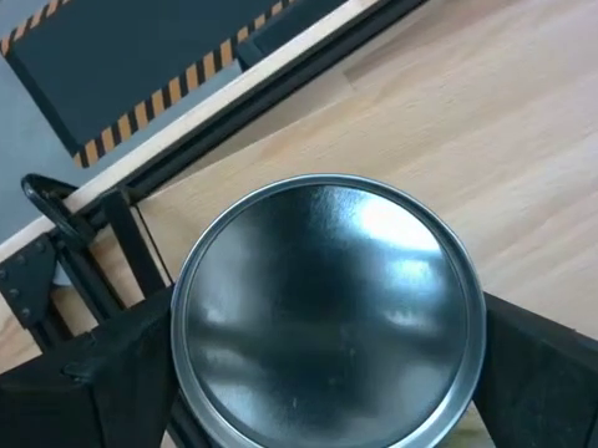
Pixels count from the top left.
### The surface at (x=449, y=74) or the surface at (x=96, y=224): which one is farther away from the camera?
The surface at (x=96, y=224)

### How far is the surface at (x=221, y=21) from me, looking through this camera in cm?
118.0 cm

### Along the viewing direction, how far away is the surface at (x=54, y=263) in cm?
33.1 cm

